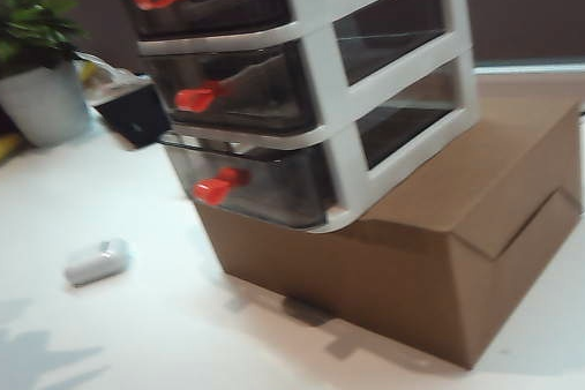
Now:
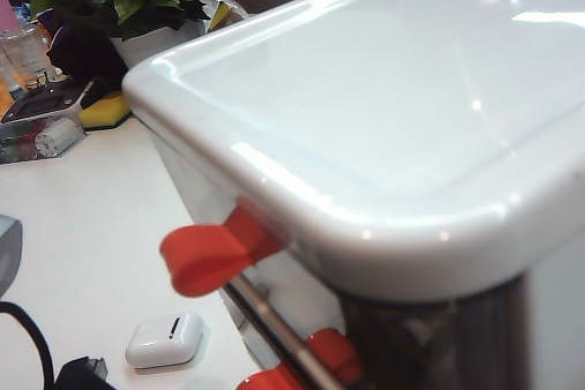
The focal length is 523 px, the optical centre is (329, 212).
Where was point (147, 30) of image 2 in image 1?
[25, 69]
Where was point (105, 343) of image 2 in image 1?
[39, 281]
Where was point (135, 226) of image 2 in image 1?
[42, 216]
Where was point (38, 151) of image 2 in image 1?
out of view
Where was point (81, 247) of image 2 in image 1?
out of view
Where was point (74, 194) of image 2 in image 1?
out of view
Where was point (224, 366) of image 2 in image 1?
[152, 263]
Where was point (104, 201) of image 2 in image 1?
[4, 210]
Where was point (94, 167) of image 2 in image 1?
out of view
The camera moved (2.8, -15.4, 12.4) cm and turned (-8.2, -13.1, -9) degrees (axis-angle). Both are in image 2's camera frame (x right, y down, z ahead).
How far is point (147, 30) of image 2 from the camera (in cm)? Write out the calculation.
Match in image 1: (25, 69)
Lens distortion: small
With the camera's turn undone = (25, 69) rotated by (8.2, 13.1, 9) degrees = (186, -33)
Parallax in y = -33 − 30 = -63 px
Pixels from centre = -33 − 212 = -245 px
Depth = (focal length × move down − pixels from centre × move ahead) ÷ parallax = (523 × (-15.4) − (-245) × 12.4) ÷ (-63) = (-8054.2 − (-3038)) ÷ (-63) = -5016.2 ÷ (-63) = 79.6 cm
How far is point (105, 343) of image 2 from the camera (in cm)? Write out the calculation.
Match in image 1: (39, 281)
Lens distortion: small
With the camera's turn undone = (39, 281) rotated by (8.2, 13.1, 9) degrees = (179, 170)
Parallax in y = 170 − 343 = -173 px
Pixels from centre = 170 − 212 = -42 px
Depth = (focal length × move down − pixels from centre × move ahead) ÷ parallax = (523 × (-15.4) − (-42) × 12.4) ÷ (-173) = (-8054.2 − (-520.8)) ÷ (-173) = -7533.4 ÷ (-173) = 43.5 cm
